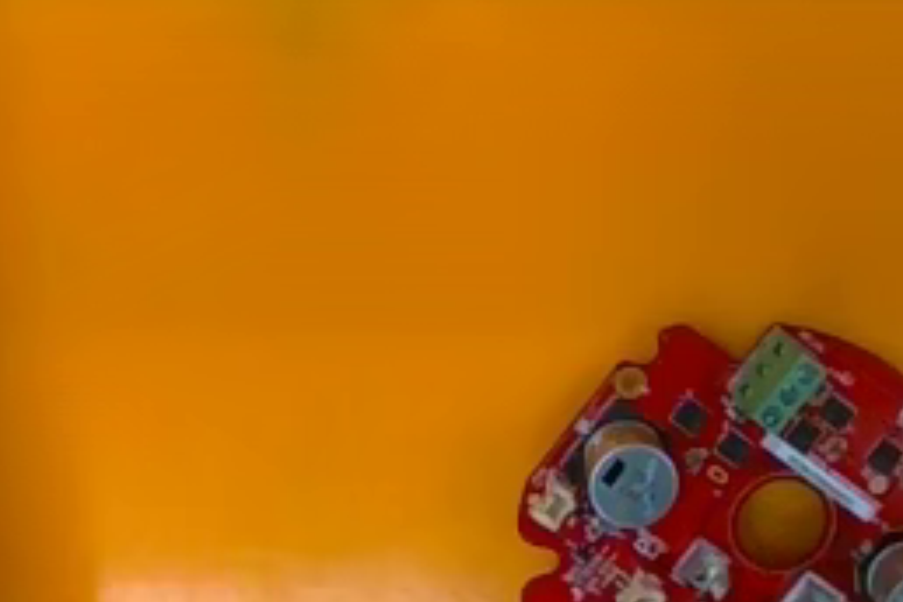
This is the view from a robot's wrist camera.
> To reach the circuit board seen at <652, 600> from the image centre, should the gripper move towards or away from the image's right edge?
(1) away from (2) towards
(2)
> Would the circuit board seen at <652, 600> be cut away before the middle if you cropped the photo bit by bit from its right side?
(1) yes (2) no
(1)
